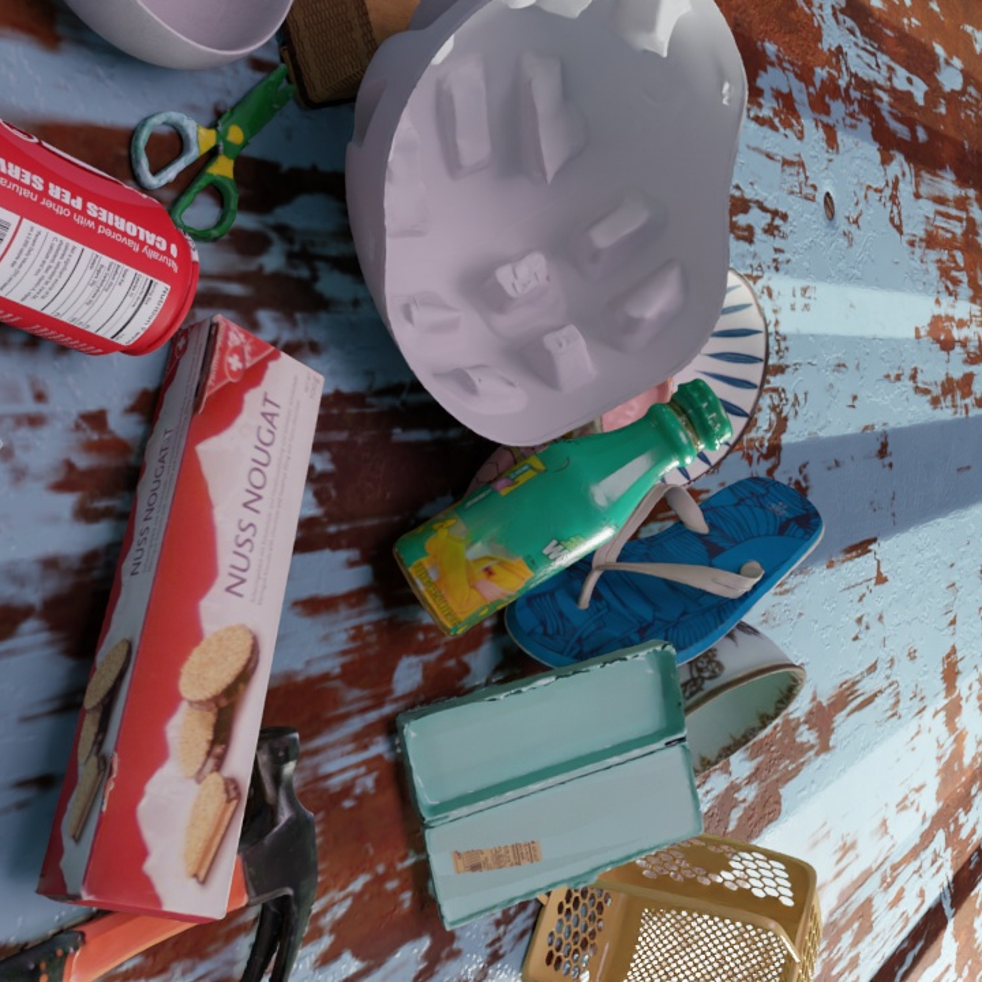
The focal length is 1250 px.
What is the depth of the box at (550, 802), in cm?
78.2
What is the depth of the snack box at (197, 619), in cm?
58.0
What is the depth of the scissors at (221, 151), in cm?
64.3
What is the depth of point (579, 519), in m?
0.709
